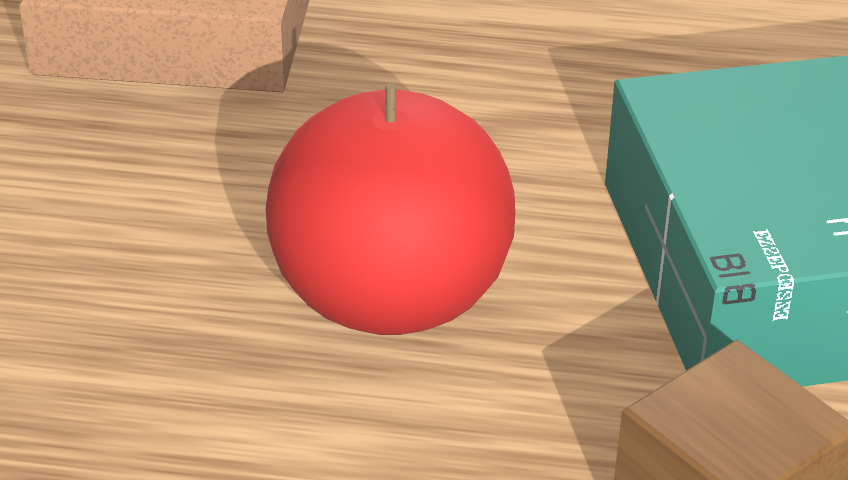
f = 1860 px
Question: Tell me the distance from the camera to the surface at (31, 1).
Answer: about 0.556 metres

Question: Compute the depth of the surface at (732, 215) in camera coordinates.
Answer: about 0.465 metres

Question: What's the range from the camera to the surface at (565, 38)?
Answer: about 0.592 metres

